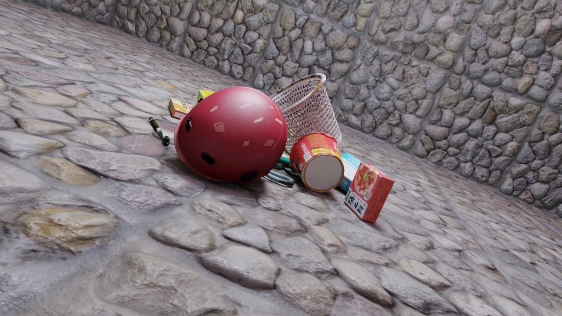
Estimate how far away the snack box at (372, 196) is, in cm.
98.1
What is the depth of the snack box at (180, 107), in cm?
124.5
